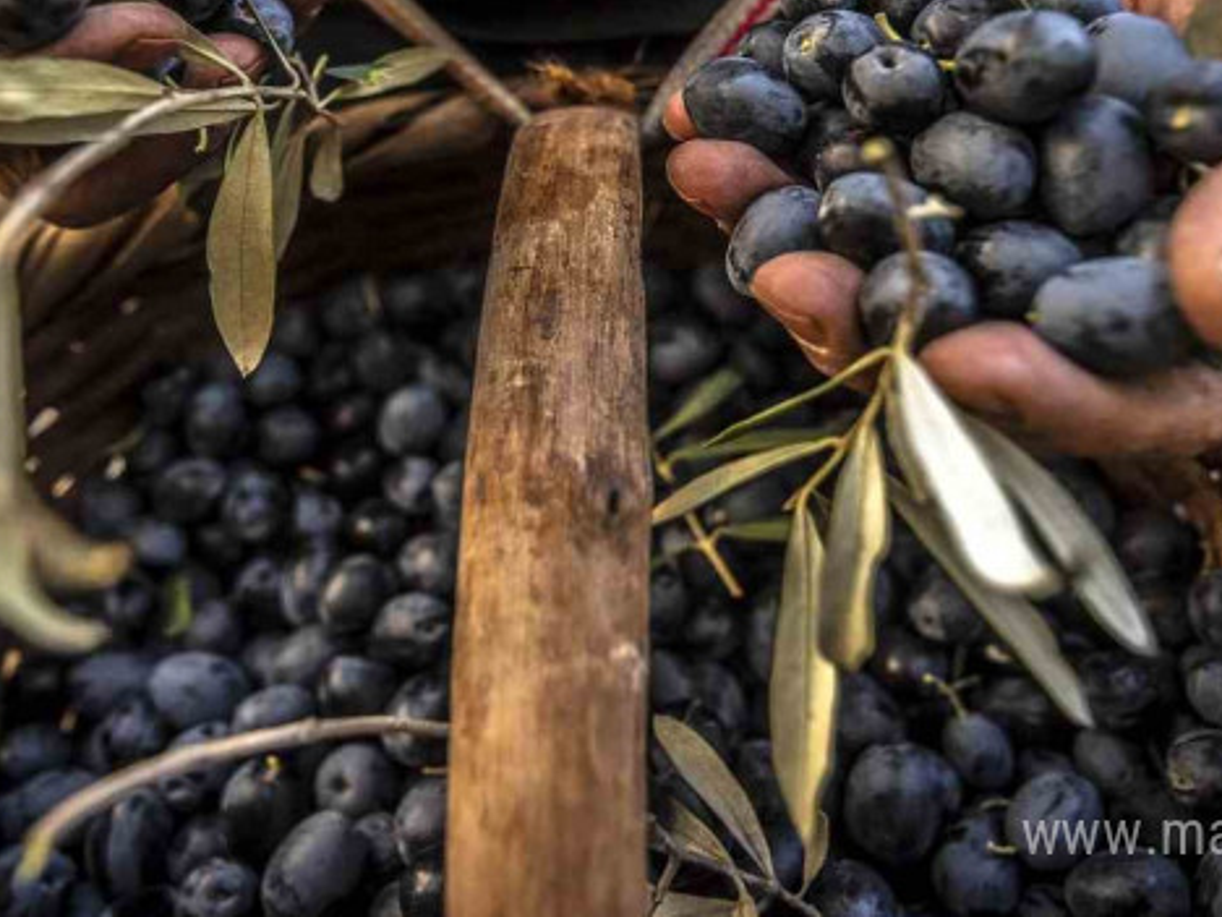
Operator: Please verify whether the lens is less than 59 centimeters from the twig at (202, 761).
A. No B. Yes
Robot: B
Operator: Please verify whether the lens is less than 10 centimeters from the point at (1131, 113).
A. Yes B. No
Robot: B
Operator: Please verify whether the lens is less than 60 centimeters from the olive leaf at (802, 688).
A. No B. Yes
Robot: B
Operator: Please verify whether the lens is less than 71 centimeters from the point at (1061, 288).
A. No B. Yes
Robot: B
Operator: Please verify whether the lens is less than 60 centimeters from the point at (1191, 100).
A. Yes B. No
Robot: A
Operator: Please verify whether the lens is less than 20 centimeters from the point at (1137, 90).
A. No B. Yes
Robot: A
